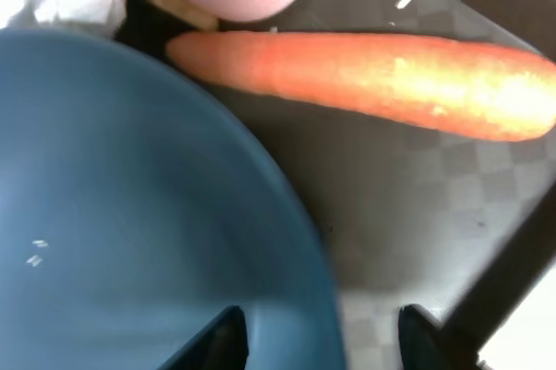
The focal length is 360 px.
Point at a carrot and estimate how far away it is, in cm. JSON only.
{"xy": [479, 91], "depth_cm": 10.6}
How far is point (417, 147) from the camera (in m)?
0.14
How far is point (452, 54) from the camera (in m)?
0.11
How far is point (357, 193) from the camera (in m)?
0.14
